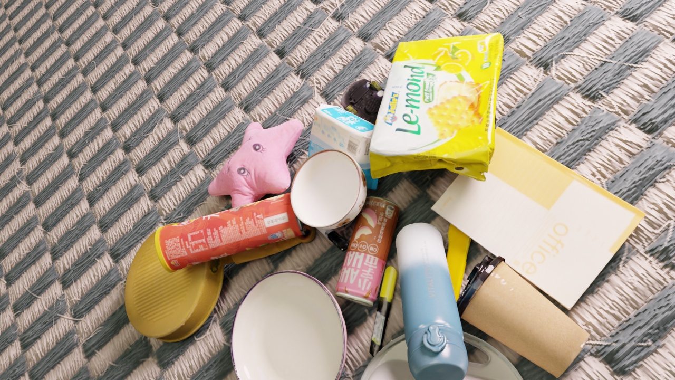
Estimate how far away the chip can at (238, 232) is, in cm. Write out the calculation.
Edges: (157, 251), (294, 213)
Physical span across the line of sight ~ 21.5 cm
Apparent span = sqrt((294 - 157)**2 + (251 - 213)**2) = 142 px
Focal length ~ 480 px
Distance = focal length * physical span / apparent span = 480 * 21.5 / 142 = 72.7 cm
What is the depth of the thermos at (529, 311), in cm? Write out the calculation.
Edges: (469, 275), (576, 356)
Physical span across the line of sight ~ 15.6 cm
Apparent span = sqrt((576 - 469)**2 + (356 - 275)**2) = 134 px
Distance = focal length * physical span / apparent span = 480 * 15.6 / 134 = 55.9 cm
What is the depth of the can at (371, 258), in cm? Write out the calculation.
Edges: (382, 198), (354, 302)
Physical span across the line of sight ~ 15.2 cm
Apparent span = sqrt((382 - 354)**2 + (302 - 198)**2) = 108 px
Distance = focal length * physical span / apparent span = 480 * 15.2 / 108 = 67.6 cm
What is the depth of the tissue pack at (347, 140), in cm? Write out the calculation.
Edges: (309, 141), (378, 180)
Physical span across the line of sight ~ 12.2 cm
Apparent span = sqrt((378 - 309)**2 + (180 - 141)**2) = 79 px
Distance = focal length * physical span / apparent span = 480 * 12.2 / 79 = 74.1 cm
